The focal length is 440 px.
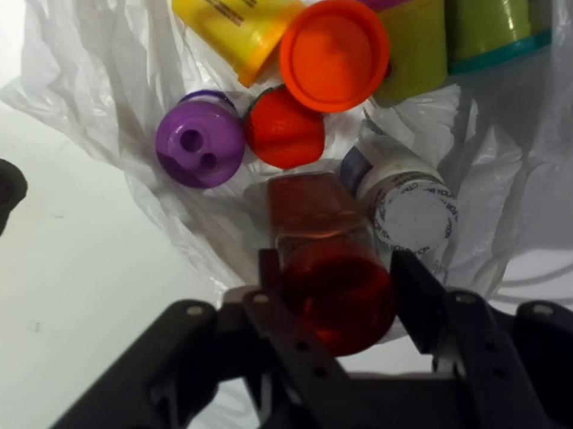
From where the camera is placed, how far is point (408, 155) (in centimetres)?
23.3

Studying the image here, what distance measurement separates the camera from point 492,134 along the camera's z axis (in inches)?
10.31

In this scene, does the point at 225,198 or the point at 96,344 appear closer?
the point at 225,198

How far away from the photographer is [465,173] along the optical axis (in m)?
0.257

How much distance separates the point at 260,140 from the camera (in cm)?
23.9

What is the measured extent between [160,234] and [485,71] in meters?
0.225

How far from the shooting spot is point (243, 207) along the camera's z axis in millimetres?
284

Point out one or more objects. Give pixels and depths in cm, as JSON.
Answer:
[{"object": "yellow tub", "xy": [237, 27], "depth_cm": 21.0}, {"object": "white-topped bottle", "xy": [414, 216], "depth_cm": 21.2}, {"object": "orange-lidded tub", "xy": [334, 56], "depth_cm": 21.1}]

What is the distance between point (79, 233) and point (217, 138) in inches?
5.61

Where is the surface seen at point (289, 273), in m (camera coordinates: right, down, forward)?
(0.001, 0.021, 0.154)

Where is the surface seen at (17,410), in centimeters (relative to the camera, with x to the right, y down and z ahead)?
(-22.6, 16.5, 35.4)

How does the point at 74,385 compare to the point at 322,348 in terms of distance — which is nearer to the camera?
the point at 322,348

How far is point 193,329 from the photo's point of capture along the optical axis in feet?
0.354

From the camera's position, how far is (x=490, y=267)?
0.227 m

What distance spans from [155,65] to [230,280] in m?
0.126

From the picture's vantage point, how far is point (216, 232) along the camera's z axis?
0.714ft

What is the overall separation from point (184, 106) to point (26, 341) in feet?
0.792

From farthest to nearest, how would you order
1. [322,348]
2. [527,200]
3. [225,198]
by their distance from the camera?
[225,198] → [527,200] → [322,348]
